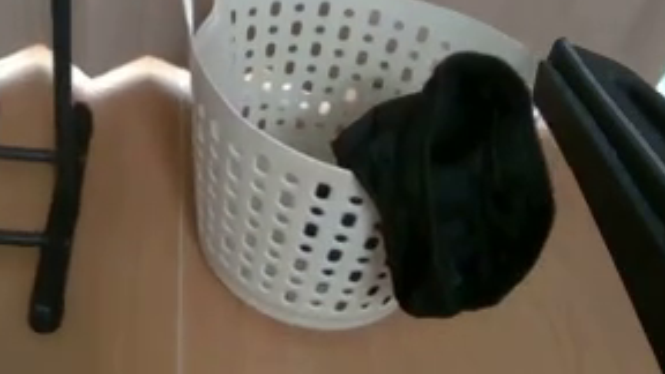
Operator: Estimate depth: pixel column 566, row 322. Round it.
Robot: 113 centimetres
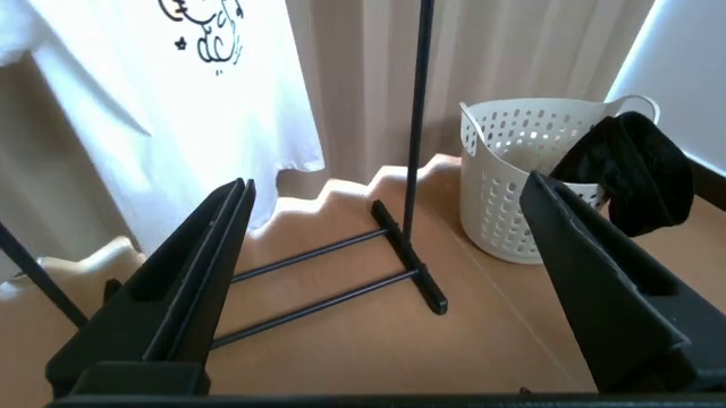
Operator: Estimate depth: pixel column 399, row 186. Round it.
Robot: 127 centimetres
